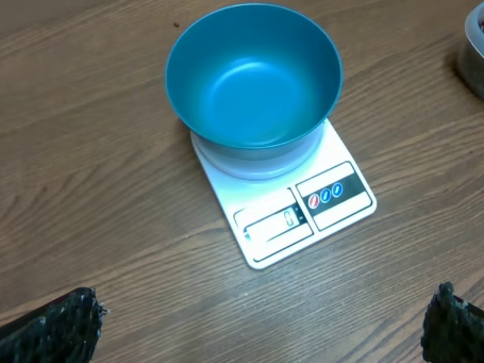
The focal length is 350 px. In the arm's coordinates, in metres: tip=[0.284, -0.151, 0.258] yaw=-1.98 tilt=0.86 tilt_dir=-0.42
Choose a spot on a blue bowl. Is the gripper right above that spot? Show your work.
Blue bowl: pixel (253, 68)
Where the gripper would land: (261, 325)
Offset right in the picture ≈ -0.013 m
Offset up in the picture ≈ 0.273 m
Picture right, in the arm's axes = (cos(yaw), sin(yaw)) = (cos(-1.98), sin(-1.98)) = (-0.398, -0.917)
Picture up, in the arm's axes = (-sin(yaw), cos(yaw)) = (0.917, -0.398)
Move = offset right × picture right + offset up × picture up = -0.013 × (-0.398, -0.917) + 0.273 × (0.917, -0.398) = (0.256, -0.097) m
Goal = tip + move = (0.284, -0.151) + (0.256, -0.097) = (0.540, -0.248) m
Distance to move = √(0.256² + (-0.097)²) = 0.274 m
Lined up (within 0.02 m)? 0.274 ≥ 0.02, so no
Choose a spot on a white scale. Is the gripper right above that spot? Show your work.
White scale: pixel (296, 195)
Where the gripper would land: (261, 325)
Offset right in the picture ≈ 0.035 m
Offset up in the picture ≈ 0.128 m
Picture right, in the arm's axes = (cos(yaw), sin(yaw)) = (cos(-1.98), sin(-1.98)) = (-0.398, -0.917)
Picture up, in the arm's axes = (-sin(yaw), cos(yaw)) = (0.917, -0.398)
Move = offset right × picture right + offset up × picture up = 0.035 × (-0.398, -0.917) + 0.128 × (0.917, -0.398) = (0.103, -0.083) m
Goal = tip + move = (0.284, -0.151) + (0.103, -0.083) = (0.387, -0.234) m
Distance to move = √(0.103² + (-0.083)²) = 0.132 m
Lined up (within 0.02 m)? 0.132 ≥ 0.02, so no
